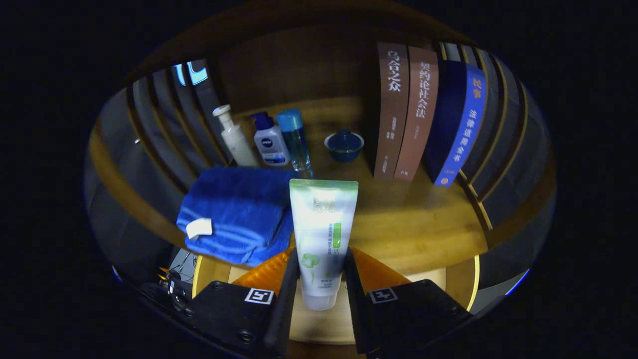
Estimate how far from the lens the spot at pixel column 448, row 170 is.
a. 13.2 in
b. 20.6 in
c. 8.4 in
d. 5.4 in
c. 8.4 in
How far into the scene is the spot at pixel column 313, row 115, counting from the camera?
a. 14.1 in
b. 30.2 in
a. 14.1 in
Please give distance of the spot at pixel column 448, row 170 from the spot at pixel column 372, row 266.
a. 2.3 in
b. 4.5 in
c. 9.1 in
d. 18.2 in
c. 9.1 in
